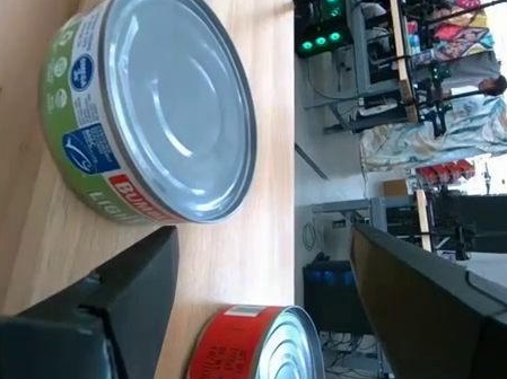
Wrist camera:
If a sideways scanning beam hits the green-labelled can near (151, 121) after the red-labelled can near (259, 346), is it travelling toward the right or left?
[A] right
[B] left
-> [B] left
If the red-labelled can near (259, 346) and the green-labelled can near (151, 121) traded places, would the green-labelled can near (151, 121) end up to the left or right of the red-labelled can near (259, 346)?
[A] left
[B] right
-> [B] right
